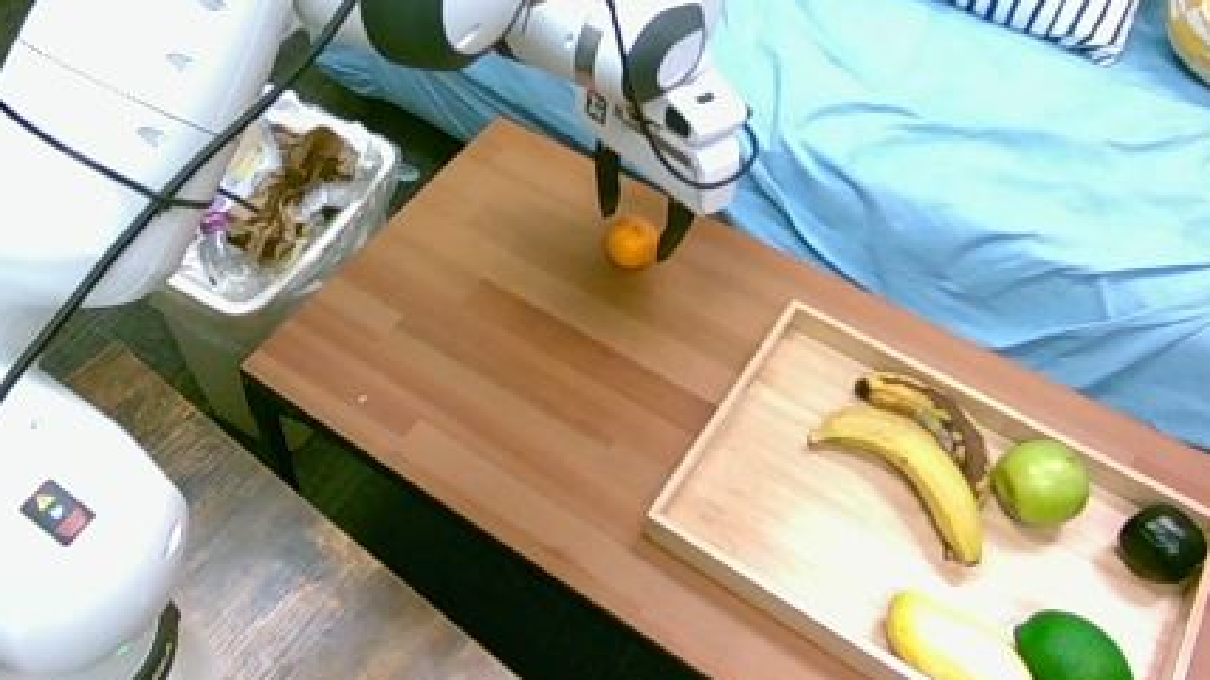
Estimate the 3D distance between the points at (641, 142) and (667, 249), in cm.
12.0
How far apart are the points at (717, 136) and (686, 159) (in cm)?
4.6
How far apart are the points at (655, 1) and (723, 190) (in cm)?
21.5
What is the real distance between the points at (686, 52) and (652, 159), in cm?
17.5
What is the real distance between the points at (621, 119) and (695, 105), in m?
0.110
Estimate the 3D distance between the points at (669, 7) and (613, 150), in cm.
25.6
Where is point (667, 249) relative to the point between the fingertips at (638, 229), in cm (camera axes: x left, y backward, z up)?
-2.3, 4.1, -1.9
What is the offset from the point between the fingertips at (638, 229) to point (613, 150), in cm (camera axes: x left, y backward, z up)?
3.0, 3.0, 8.2
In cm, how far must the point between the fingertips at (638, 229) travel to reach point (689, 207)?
9.3
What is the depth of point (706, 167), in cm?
102.9
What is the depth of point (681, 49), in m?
0.934
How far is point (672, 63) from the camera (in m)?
0.934
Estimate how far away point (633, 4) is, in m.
0.928
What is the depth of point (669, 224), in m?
1.126
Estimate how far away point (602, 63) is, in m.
0.931
